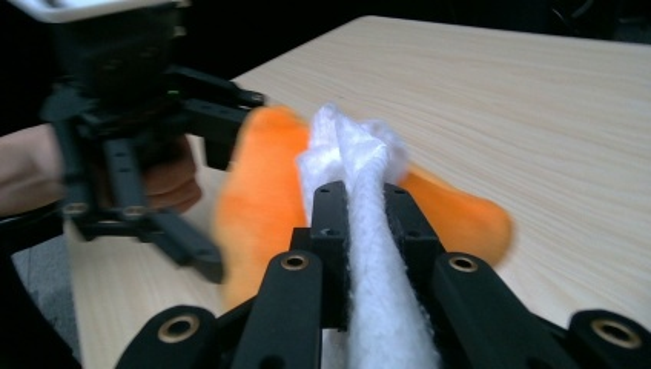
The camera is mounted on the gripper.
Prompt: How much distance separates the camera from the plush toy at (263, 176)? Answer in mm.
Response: 146 millimetres

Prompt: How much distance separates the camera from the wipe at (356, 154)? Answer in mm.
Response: 128 millimetres

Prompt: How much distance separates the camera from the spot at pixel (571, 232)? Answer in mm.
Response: 221 millimetres

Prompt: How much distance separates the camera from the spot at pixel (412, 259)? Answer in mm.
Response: 77 millimetres

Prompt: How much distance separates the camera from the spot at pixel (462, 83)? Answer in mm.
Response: 396 millimetres

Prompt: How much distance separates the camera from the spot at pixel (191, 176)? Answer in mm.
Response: 221 millimetres

